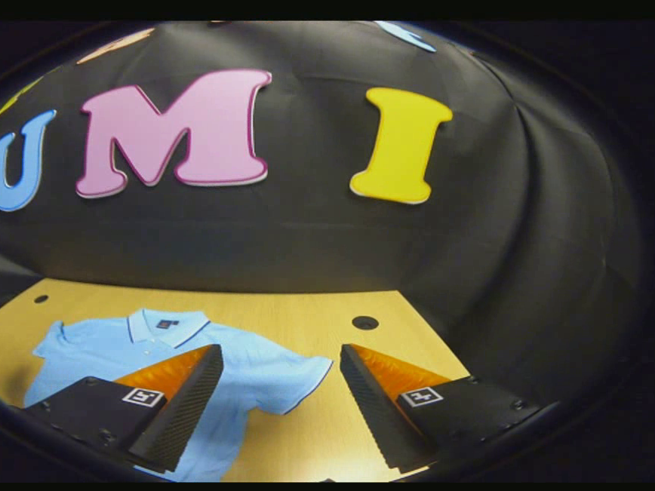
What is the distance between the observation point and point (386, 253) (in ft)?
1.724

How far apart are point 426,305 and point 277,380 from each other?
18.09 inches

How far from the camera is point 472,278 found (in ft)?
1.561

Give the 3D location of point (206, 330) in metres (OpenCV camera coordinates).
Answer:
(-0.218, 0.178, 0.351)

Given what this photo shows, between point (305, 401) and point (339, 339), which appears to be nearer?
point (305, 401)

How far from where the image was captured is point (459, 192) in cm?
44.7

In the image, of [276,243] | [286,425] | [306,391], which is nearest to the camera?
[286,425]

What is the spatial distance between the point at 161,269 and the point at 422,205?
619 mm

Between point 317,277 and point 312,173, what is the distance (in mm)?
274

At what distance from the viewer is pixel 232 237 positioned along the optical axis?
1.398 feet

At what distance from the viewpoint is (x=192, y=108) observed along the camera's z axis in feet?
0.817

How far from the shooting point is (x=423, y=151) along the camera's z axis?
0.376 m

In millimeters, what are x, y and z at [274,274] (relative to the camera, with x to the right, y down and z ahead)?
(-119, 75, 504)

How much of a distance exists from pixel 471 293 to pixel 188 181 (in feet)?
2.237

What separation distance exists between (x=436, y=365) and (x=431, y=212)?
0.361 m

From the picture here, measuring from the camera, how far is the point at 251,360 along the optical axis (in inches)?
12.06

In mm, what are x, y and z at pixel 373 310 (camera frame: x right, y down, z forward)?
(113, 168, 512)

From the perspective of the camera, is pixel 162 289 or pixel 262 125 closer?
pixel 262 125

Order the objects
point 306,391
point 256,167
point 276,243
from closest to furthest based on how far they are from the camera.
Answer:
point 306,391
point 256,167
point 276,243

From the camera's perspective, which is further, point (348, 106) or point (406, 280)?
point (406, 280)

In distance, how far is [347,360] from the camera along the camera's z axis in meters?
0.128

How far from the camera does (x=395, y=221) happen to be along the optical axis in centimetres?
47.3

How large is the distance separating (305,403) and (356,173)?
428 mm
